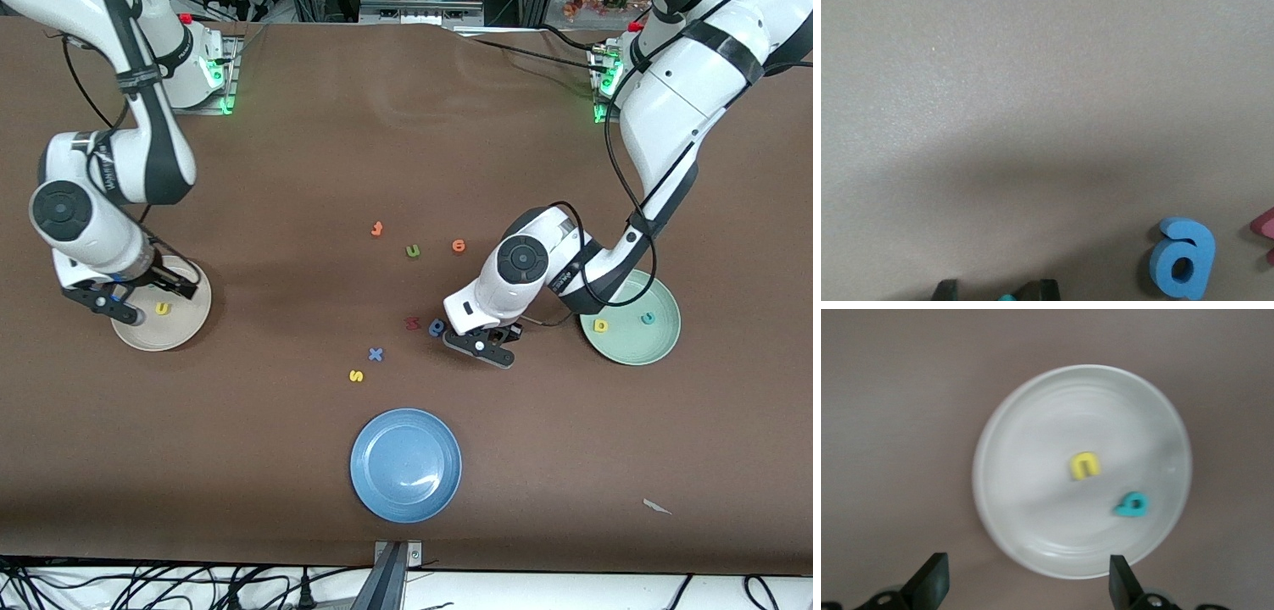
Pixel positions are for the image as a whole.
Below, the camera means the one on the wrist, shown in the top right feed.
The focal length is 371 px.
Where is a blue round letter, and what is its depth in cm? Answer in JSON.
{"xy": [1182, 258], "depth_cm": 15.9}
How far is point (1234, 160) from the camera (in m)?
0.16
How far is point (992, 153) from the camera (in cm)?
15.2
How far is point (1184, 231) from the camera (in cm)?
15.2
